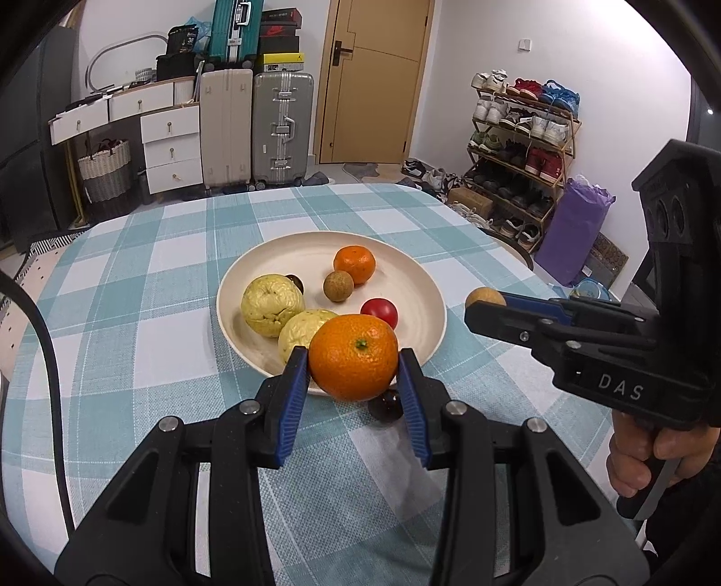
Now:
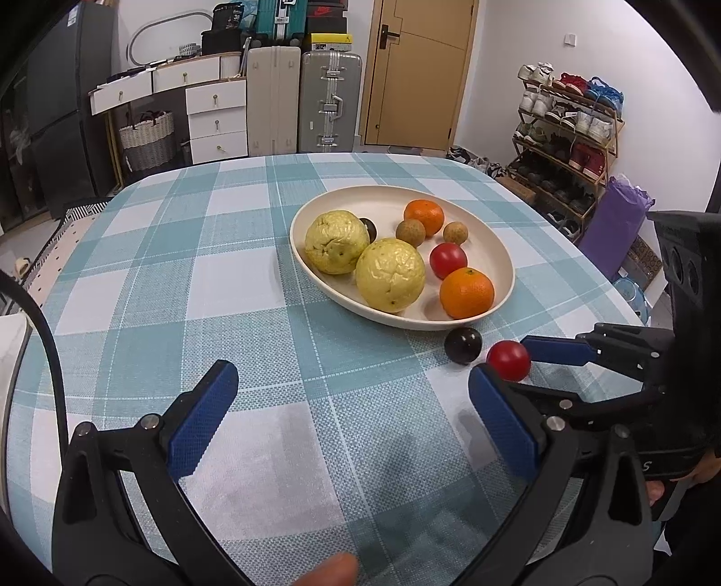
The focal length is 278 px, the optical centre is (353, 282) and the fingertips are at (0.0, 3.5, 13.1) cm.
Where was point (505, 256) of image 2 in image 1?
[438, 299]
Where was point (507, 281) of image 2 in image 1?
[439, 326]
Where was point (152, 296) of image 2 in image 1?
[103, 363]
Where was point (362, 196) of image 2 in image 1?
[293, 245]
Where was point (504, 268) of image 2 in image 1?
[437, 313]
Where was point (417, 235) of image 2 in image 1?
[343, 289]
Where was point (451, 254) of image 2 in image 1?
[380, 311]
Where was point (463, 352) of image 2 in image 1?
[387, 411]
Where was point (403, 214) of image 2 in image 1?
[332, 263]
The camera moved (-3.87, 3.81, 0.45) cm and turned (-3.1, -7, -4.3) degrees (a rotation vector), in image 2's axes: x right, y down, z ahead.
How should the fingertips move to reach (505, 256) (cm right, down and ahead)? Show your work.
Match in image 1: (438, 299)
Lens distortion: too large to triangulate
Depth by eye ≈ 25.2 cm
Right of the camera ≈ 15.6 cm
Down from the camera ≈ -2.7 cm
Offset = (right, down, depth) - fingertips = (15.6, -2.7, 25.2) - (0.0, 3.5, 13.1) = (15.6, -6.2, 12.1) cm
Is that point where the fingertips would close? no
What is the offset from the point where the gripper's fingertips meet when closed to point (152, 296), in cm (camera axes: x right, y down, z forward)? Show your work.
Match in image 1: (103, 363)
Lens distortion: too large to triangulate
Depth by eye ≈ 20.4 cm
Right of the camera ≈ -18.2 cm
Down from the camera ≈ 1.3 cm
Offset = (right, down, depth) - fingertips = (-18.2, 1.3, 20.4) - (0.0, 3.5, 13.1) = (-18.2, -2.2, 7.3) cm
Is that point where the fingertips would close? no
